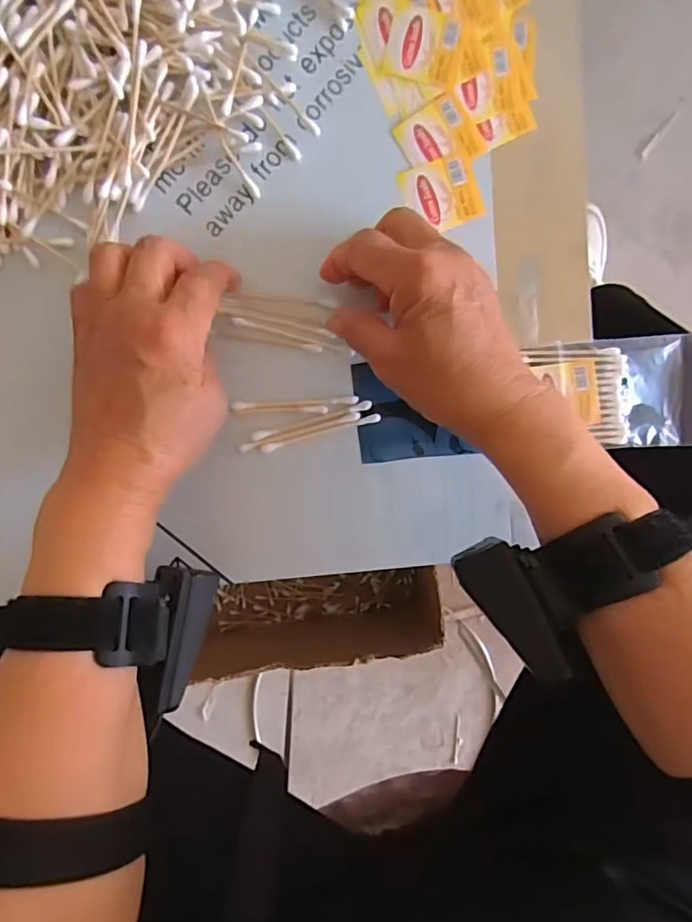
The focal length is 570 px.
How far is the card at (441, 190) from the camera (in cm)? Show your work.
Edge pixels: (404, 203), (477, 178)
Real size ~ 4.5 cm
Apparent size = sqrt((477 - 404)**2 + (203 - 178)**2) = 77 px
Distance from the camera = focal length * real size / apparent size = 570 * 4.5 / 77 = 33.3 cm
